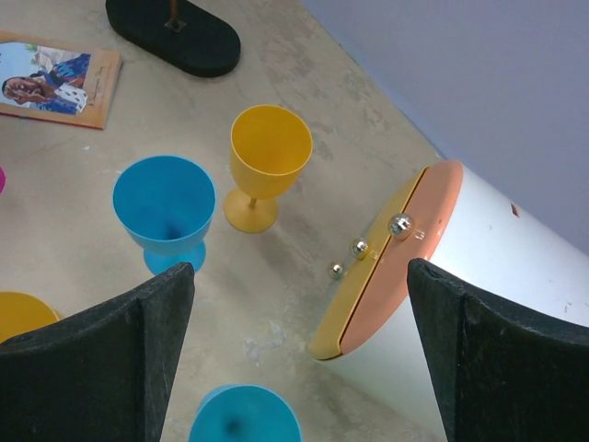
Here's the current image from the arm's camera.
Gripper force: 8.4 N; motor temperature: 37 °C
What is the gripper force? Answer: 8.4 N
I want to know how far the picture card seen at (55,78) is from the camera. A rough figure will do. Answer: about 49 cm
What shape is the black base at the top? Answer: A long, rounded oval
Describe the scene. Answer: Blue and yellow plastic goblets stand on a pale, worn surface, near a picture on a wooden-looking backing and a black base. On the right is a white object with yellow and orange front panels and shiny metal knobs. Two dark gripper fingers reach in from the lower edges.
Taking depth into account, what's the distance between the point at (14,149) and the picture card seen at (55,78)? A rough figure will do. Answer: about 12 cm
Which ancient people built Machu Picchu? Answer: The Inca built Machu Picchu.
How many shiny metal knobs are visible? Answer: There are three shiny metal knobs.
